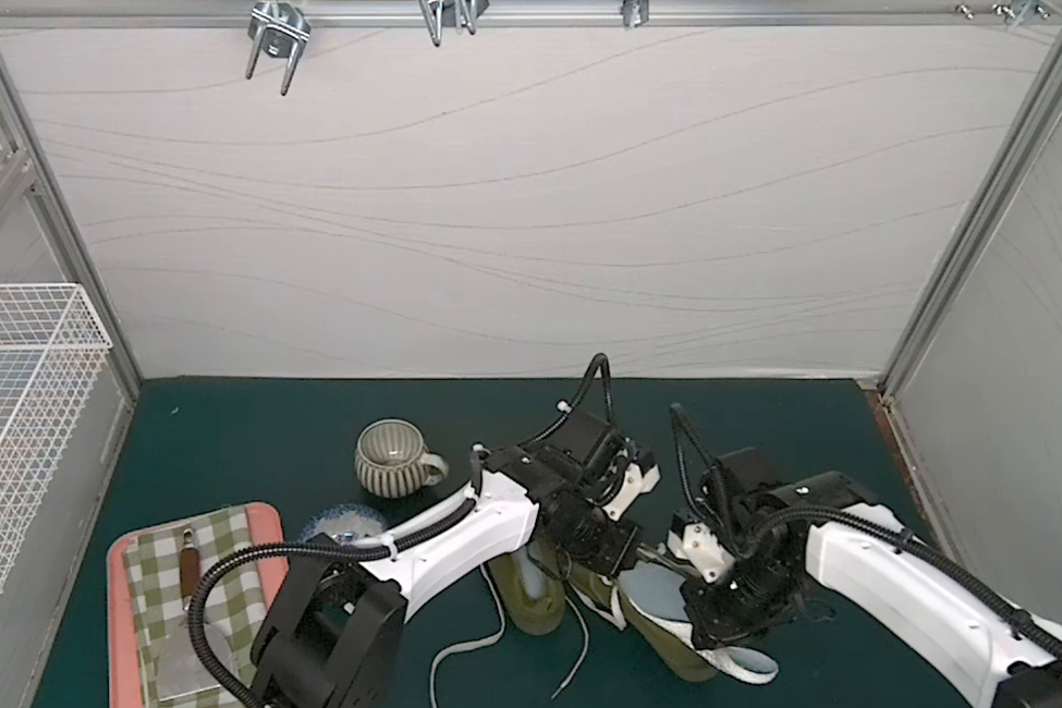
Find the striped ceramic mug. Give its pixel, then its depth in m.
(392, 456), 1.142 m
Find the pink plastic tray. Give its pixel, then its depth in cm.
(264, 524), 106.3 cm
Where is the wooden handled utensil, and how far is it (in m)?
(190, 566), 1.007 m
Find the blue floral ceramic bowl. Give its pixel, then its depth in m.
(339, 521), 1.031 m
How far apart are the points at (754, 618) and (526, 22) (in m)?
0.632
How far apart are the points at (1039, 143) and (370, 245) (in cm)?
82.8
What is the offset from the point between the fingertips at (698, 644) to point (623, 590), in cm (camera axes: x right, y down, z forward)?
-7.3, -4.9, 4.9
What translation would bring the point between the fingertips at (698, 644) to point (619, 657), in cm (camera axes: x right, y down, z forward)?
-7.3, 3.3, 7.5
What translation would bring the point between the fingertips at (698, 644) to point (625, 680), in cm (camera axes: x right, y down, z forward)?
-6.6, 5.8, 7.1
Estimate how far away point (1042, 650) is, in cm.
47.6
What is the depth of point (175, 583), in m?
0.991
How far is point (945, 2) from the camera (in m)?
0.817
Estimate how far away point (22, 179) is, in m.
0.931
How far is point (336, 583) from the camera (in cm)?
59.9
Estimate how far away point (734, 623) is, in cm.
76.3
